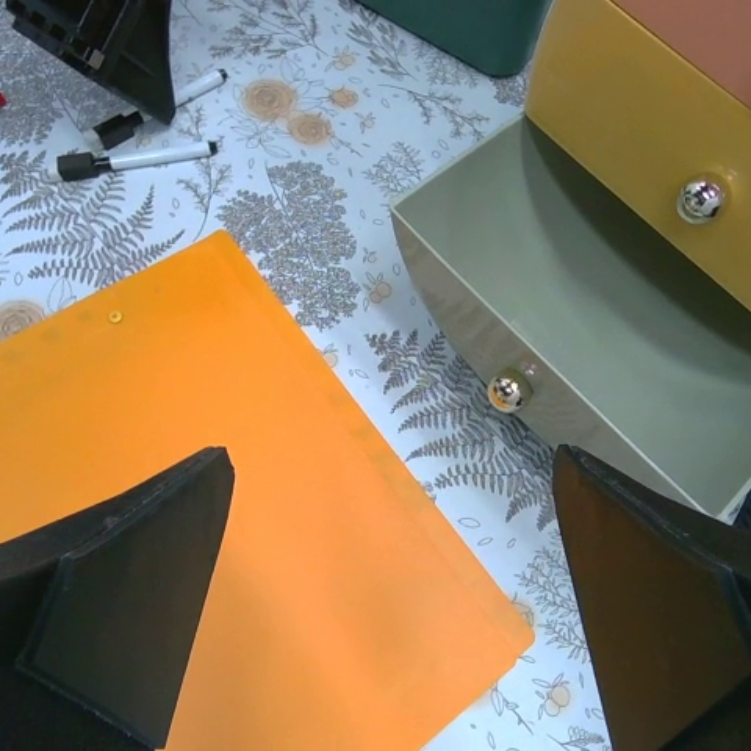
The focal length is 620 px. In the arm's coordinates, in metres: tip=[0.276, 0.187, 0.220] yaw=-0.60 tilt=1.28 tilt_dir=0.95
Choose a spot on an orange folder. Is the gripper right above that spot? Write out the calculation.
Orange folder: pixel (355, 625)
Where the gripper would land: (366, 563)
Gap right in the image ≈ -0.004 m
Gap up in the image ≈ -0.031 m
Image right, in the arm's axes = (cos(yaw), sin(yaw)) = (cos(-0.60), sin(-0.60)) = (0.825, -0.565)
Image up, in the arm's axes = (-sin(yaw), cos(yaw)) = (0.565, 0.825)
Move = gap right * image right + gap up * image up = -0.004 * (0.825, -0.565) + (-0.031) * (0.565, 0.825) = (-0.021, -0.023) m
Goal = tip + move = (0.276, 0.187) + (-0.021, -0.023) = (0.255, 0.164) m
Length of the move = sqrt((-0.021)^2 + (-0.023)^2) = 0.031 m
Lined up (within 0.02 m)? 0.031 >= 0.02, so no
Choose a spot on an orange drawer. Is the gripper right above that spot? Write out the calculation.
Orange drawer: pixel (737, 39)
Where the gripper would land: (366, 563)
Gap right in the image ≈ 0.130 m
Gap up in the image ≈ 0.169 m
Image right, in the arm's axes = (cos(yaw), sin(yaw)) = (cos(-0.60), sin(-0.60)) = (0.825, -0.565)
Image up, in the arm's axes = (-sin(yaw), cos(yaw)) = (0.565, 0.825)
Move = gap right * image right + gap up * image up = 0.130 * (0.825, -0.565) + 0.169 * (0.565, 0.825) = (0.203, 0.066) m
Goal = tip + move = (0.276, 0.187) + (0.203, 0.066) = (0.479, 0.253) m
Length of the move = sqrt(0.203^2 + 0.066^2) = 0.213 m
Lined up (within 0.02 m)? 0.213 >= 0.02, so no
